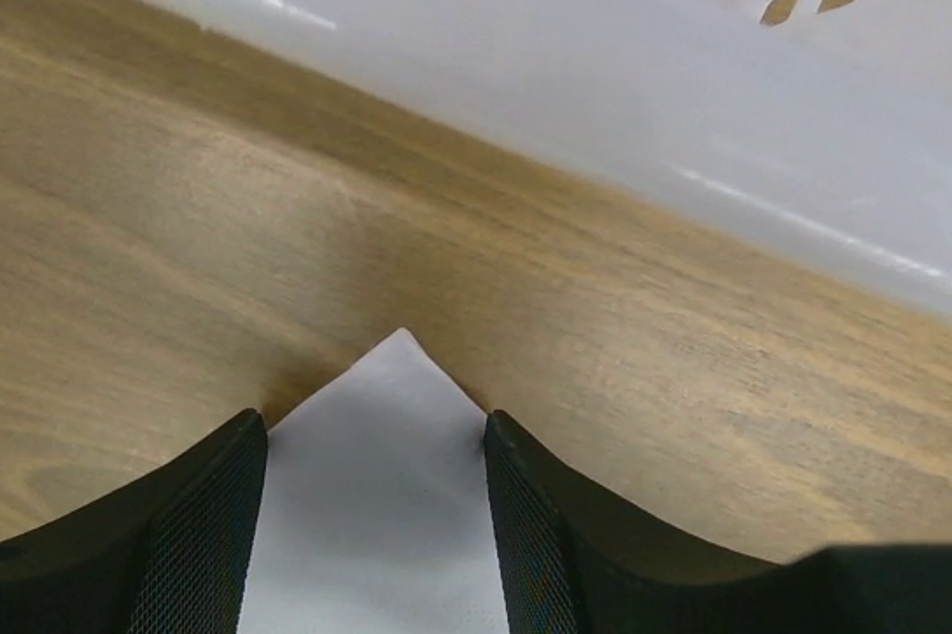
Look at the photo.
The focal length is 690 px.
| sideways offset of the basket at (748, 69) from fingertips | Right by 7.9 cm |
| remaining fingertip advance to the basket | 5.3 cm |
